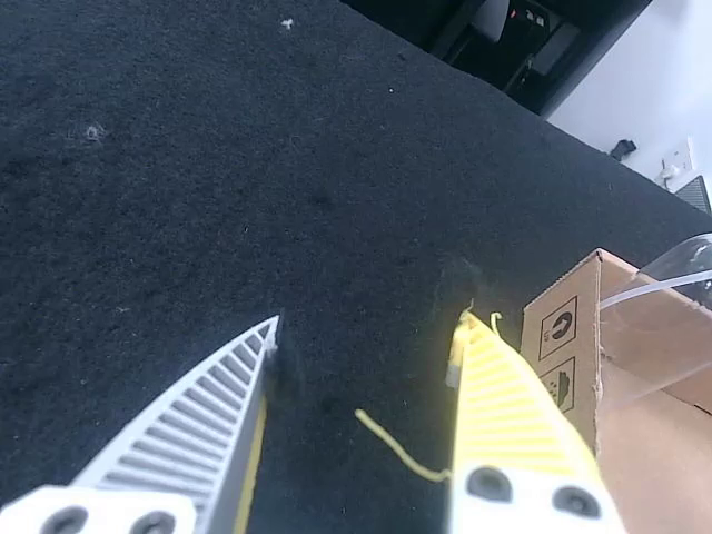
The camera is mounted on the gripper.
(1) Estimate the distance from the camera to the spot at (382, 348). Use centimetres. Digits only.
Solution: 20.8
(2) Depth estimate for the spot at (79, 268), please. Use centimetres. Digits only.
Solution: 18.3
(3) what is distance of the spot at (178, 39) to the camera
Use centimetres. Digits only.
Solution: 27.2
(4) The spot at (540, 268): more than 50 cm from the lens or not?
Solution: No
(5) Would the spot at (570, 22) be more than 300 cm from the camera in this shot?
Solution: No
(6) please estimate depth for the spot at (651, 82)
Use centimetres. Digits only.
Solution: 141.4
(7) The spot at (322, 367) — depth (centimetres)? Digits only.
Solution: 19.4
(8) How far is the spot at (651, 82) from the spot at (570, 22) (centimetres)? Digits only.
Solution: 28.9
